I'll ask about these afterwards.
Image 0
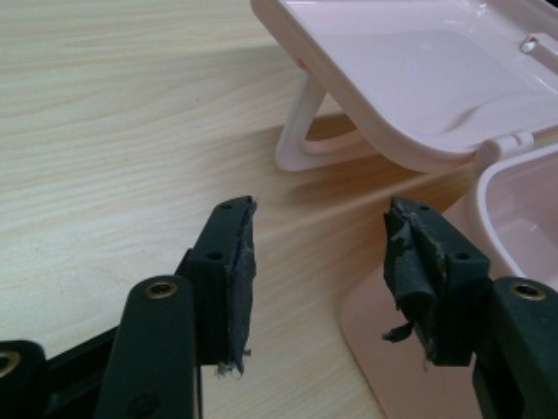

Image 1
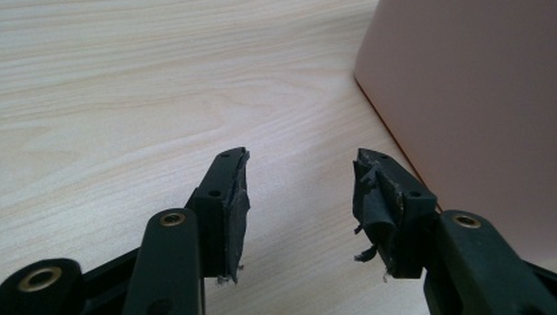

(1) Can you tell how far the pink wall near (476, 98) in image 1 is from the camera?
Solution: ~0.119 m
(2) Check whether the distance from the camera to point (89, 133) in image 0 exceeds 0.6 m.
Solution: no
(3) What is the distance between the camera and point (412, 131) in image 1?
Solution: ~0.158 m
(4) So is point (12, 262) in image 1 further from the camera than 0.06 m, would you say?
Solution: yes
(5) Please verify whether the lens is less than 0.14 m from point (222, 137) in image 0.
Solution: no
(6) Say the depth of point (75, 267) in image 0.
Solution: ~0.198 m
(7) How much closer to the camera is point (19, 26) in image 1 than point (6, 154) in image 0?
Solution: 0.033 m
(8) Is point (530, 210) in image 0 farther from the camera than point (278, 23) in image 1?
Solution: yes
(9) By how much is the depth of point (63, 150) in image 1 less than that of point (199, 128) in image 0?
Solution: 0.119 m
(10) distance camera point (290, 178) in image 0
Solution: ~0.264 m
